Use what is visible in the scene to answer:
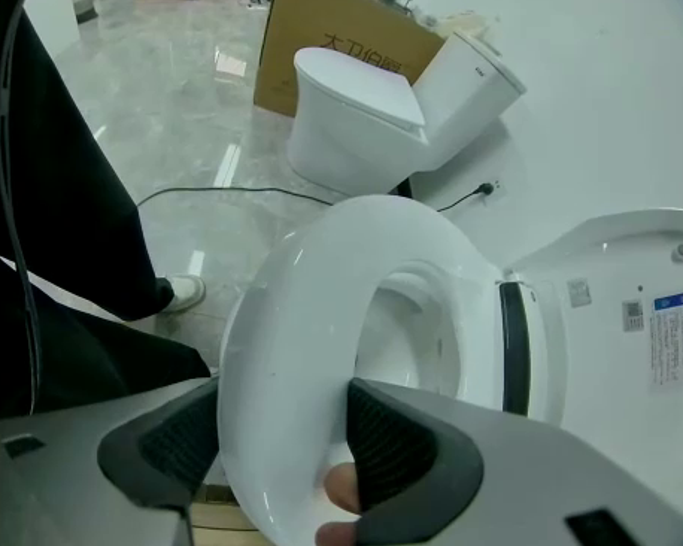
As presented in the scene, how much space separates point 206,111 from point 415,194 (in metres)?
1.04

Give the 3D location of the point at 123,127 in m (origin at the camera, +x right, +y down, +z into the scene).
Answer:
(-0.873, -0.638, 0.560)

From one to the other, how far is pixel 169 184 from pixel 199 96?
1.895ft

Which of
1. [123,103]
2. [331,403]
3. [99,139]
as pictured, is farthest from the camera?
[123,103]

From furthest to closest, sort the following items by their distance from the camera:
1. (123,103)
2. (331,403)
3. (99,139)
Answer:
(123,103) > (99,139) > (331,403)

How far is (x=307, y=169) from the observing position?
0.84 metres

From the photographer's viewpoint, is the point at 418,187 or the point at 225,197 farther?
the point at 418,187

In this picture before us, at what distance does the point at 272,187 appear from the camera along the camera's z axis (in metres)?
0.81

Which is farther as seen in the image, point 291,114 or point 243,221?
point 291,114

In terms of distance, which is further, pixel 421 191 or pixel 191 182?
pixel 421 191

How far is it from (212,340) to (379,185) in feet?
2.73

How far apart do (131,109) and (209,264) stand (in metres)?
0.88

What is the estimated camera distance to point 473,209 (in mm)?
731

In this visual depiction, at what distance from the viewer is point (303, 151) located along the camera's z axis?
78.3 centimetres

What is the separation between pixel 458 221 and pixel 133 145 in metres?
1.27

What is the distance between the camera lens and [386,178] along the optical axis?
85.1 cm

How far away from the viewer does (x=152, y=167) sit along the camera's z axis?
0.59 m

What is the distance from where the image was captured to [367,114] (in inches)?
22.74

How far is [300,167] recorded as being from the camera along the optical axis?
853 millimetres

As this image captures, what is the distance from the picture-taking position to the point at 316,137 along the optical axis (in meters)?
0.70

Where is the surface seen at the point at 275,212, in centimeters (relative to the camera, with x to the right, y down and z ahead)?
(-23.7, -22.4, 78.4)

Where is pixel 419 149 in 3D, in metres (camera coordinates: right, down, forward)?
(0.269, -0.396, 0.696)

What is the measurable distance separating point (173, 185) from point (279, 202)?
398 millimetres
